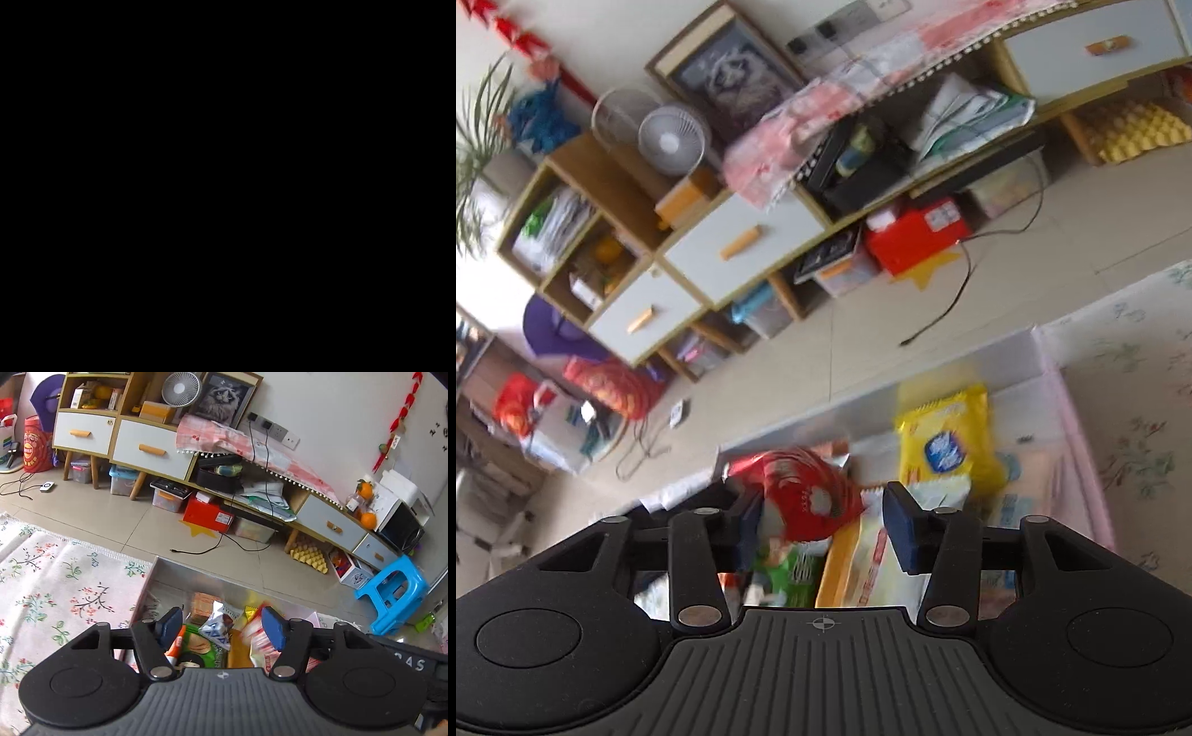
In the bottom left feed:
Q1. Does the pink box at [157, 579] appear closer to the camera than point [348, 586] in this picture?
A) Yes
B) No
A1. A) Yes

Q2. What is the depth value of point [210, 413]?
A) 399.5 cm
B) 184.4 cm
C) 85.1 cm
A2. C) 85.1 cm

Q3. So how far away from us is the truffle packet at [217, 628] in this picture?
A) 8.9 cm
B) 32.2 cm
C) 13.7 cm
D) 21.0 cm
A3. D) 21.0 cm

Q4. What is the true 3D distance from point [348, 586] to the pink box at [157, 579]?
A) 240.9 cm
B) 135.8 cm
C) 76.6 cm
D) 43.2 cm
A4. B) 135.8 cm

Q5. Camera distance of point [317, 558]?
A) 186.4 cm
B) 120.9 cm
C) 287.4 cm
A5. B) 120.9 cm

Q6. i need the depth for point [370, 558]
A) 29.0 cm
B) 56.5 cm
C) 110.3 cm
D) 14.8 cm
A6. C) 110.3 cm

